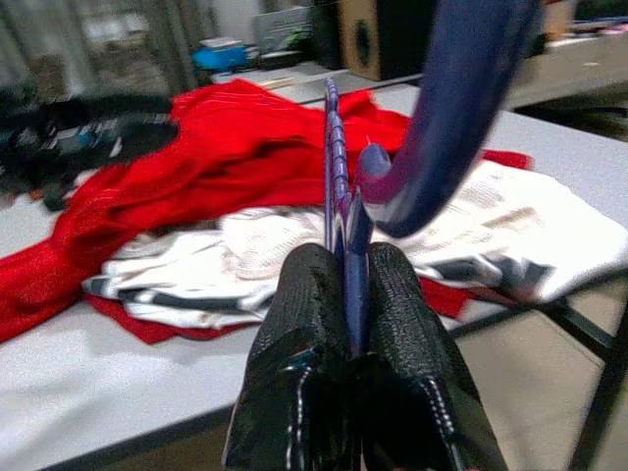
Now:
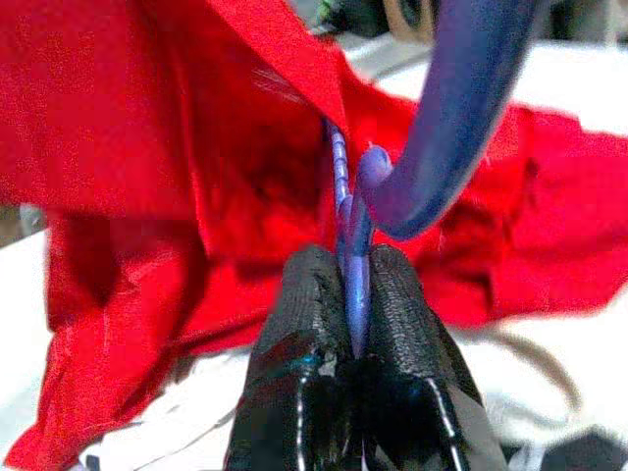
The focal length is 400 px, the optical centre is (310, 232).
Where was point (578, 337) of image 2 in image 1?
hidden
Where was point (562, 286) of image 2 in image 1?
hidden
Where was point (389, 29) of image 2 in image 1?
[346, 67]
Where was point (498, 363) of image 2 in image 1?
hidden
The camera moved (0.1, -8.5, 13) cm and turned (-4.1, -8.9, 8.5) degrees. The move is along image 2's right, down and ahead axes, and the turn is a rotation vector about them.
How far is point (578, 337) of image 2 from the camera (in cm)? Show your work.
Same point in image 1: hidden, so can't triangulate
Estimated depth ≈ 15.2 cm
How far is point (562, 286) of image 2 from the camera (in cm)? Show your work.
Same point in image 1: hidden, so can't triangulate
Estimated depth ≈ 16.5 cm
